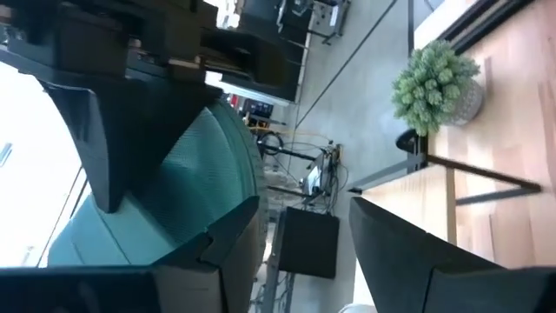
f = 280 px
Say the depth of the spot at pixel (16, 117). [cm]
235.7 cm
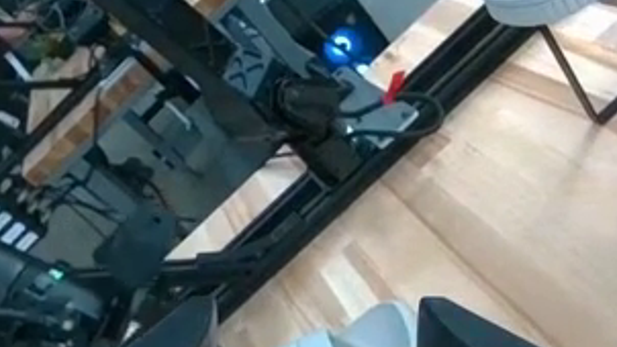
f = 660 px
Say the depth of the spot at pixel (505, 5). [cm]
37.8 cm
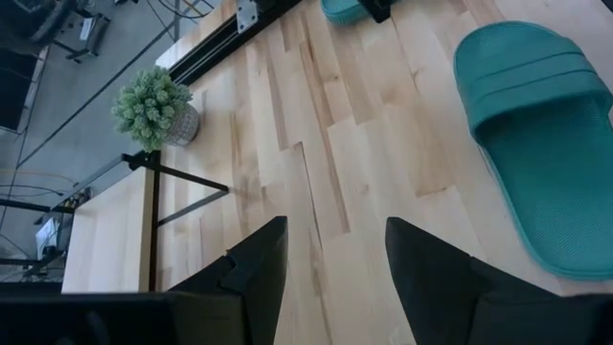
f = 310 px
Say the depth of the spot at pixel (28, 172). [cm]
388.6 cm
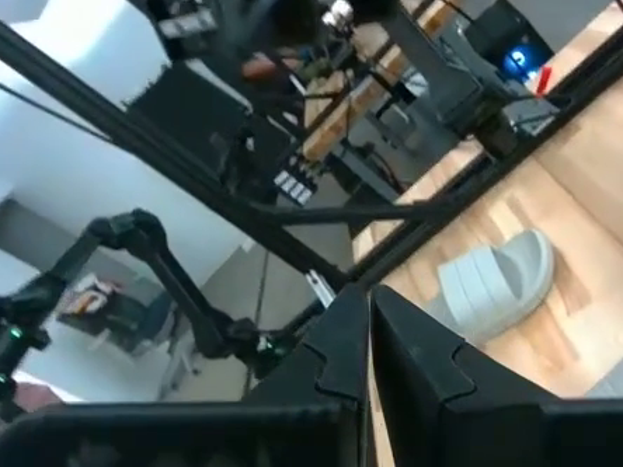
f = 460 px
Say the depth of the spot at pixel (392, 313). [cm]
8.8 cm
